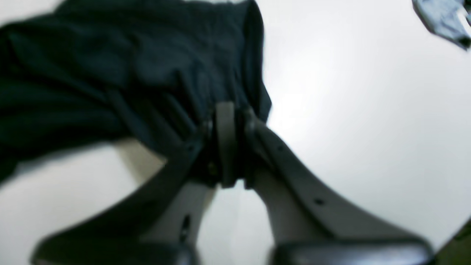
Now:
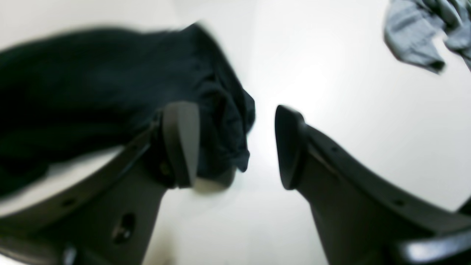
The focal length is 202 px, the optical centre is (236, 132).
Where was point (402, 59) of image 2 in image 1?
[434, 31]
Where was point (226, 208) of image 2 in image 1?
[230, 225]
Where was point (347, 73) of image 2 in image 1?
[372, 49]
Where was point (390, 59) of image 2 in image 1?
[423, 31]
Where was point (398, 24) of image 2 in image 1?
out of view
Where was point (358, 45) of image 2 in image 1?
[383, 14]
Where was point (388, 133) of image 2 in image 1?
[421, 122]
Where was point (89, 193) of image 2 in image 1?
on the gripper
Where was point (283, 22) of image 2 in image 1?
out of view
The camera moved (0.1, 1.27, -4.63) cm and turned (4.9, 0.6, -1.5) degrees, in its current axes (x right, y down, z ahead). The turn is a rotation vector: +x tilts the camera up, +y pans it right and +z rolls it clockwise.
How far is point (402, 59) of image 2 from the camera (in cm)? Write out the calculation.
In image 1: (434, 31)
Lens distortion: too large to triangulate
Depth ≈ 35.8 cm
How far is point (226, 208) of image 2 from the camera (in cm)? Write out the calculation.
In image 1: (230, 225)
Lens distortion: small
With the camera's turn undone = (230, 225) rotated by (-4.9, -0.6, 1.5) degrees = (225, 247)
Shift in y = 247 − 208 = 39 px
Pixels from centre = 247 − 132 = 115 px
Depth = (focal length × move down − pixels from centre × move ahead) ÷ shift = (202 × 1.27 − 115 × (-4.63)) ÷ 39 = (256.54 − (-532.45)) ÷ 39 = 788.99 ÷ 39 = 20.2 cm
